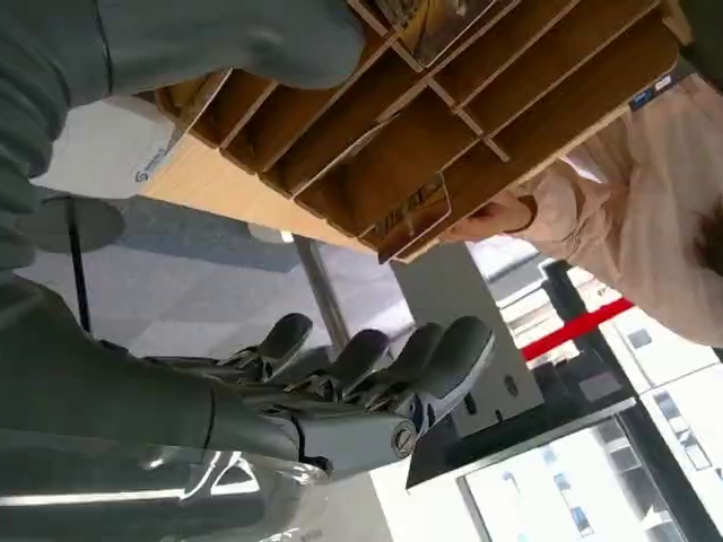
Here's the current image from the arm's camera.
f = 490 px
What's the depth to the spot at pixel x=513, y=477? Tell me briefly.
3.372 meters from the camera.

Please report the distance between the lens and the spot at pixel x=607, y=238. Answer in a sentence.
That's 0.760 meters.

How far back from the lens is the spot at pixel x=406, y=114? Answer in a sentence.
I'd estimate 0.300 meters.

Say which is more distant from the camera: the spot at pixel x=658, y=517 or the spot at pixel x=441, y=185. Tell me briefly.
the spot at pixel x=658, y=517

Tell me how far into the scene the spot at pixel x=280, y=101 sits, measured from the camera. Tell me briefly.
Estimated at 0.267 meters.

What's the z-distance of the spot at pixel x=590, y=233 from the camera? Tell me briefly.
Roughly 0.746 meters from the viewpoint.

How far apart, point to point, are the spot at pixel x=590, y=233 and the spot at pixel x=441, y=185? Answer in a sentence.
That's roughly 0.558 meters.

